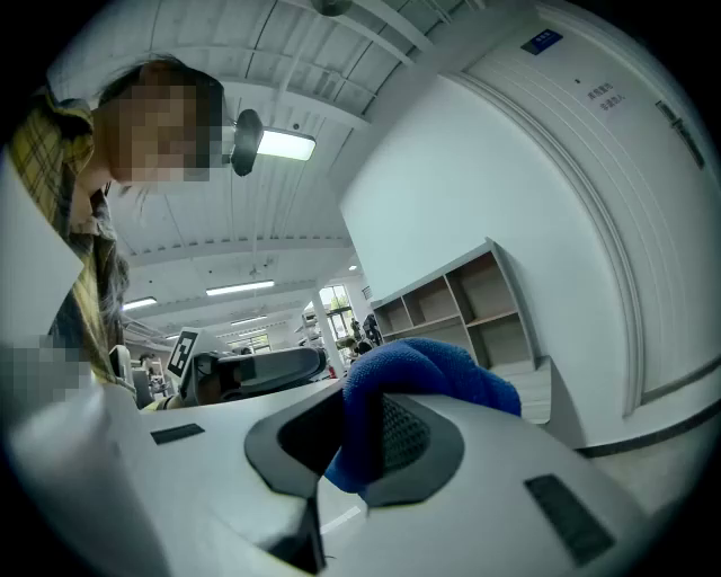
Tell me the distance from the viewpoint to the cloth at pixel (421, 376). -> The cloth at pixel (421, 376) lies at roughly 9 cm from the camera.
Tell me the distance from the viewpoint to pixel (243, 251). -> Pixel (243, 251) lies at roughly 218 cm from the camera.
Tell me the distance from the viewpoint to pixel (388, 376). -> Pixel (388, 376) lies at roughly 9 cm from the camera.
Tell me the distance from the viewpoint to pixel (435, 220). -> Pixel (435, 220) lies at roughly 91 cm from the camera.
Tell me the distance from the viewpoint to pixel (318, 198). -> Pixel (318, 198) lies at roughly 209 cm from the camera.
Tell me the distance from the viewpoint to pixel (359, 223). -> Pixel (359, 223) lies at roughly 145 cm from the camera.
